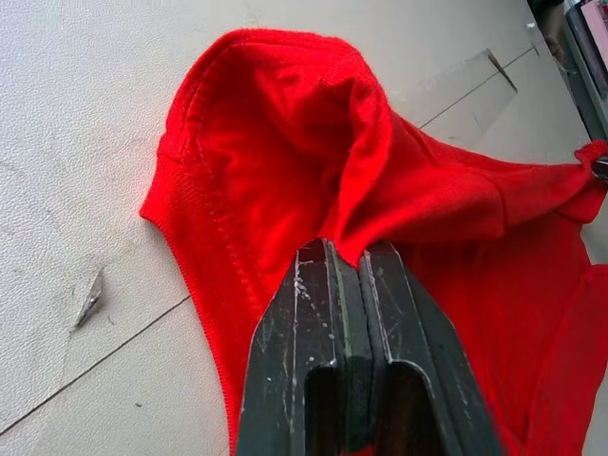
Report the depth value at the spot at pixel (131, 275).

10.3 cm

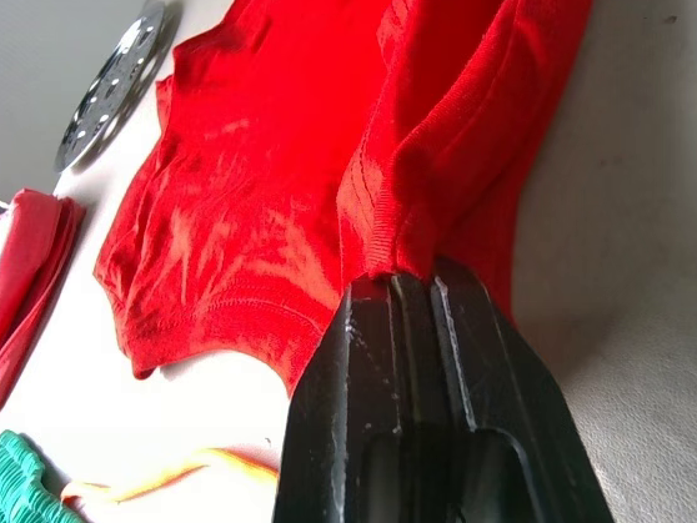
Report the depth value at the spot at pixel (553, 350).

10.9 cm

